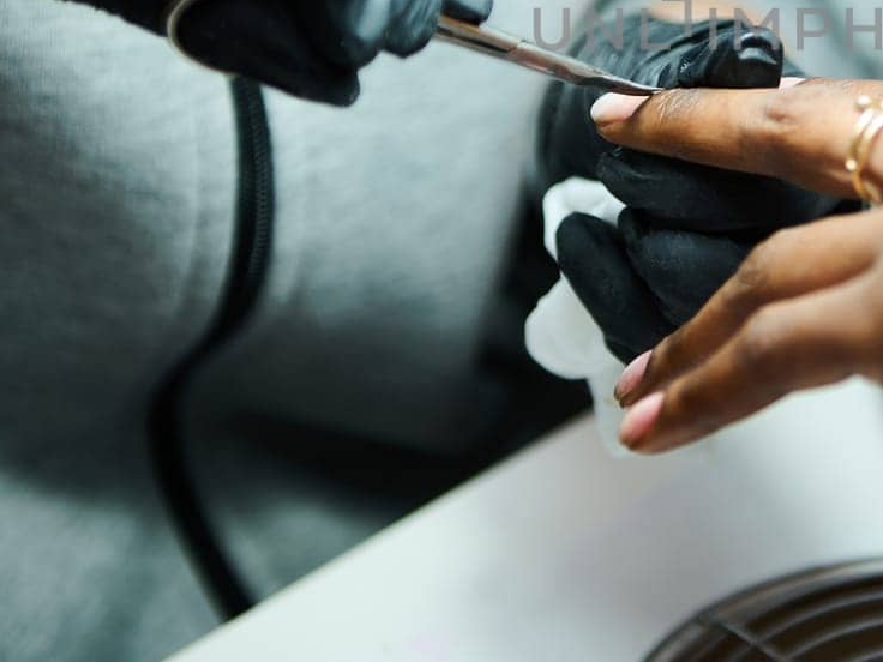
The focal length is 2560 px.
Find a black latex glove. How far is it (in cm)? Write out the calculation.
Location: (660, 188)
Edges: (629, 357), (695, 24)
Size in pixels = √((695 - 629)² + (357 - 24)²) = 339 px
Real size ≈ 8.0 cm
Distance = focal length × real size / size in pixels = 2560 × 8.0 / 339 = 60.4 cm
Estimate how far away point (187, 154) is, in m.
0.627
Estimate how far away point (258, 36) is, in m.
0.572
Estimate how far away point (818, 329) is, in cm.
53.3
